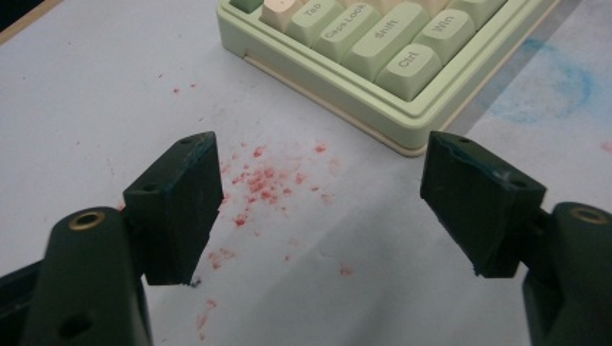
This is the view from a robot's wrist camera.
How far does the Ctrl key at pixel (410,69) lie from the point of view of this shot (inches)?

4.8 inches, roughly.

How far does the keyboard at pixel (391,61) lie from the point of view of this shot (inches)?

5.0 inches, roughly.

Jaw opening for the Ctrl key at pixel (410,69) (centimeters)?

Something like 2.2 centimeters.

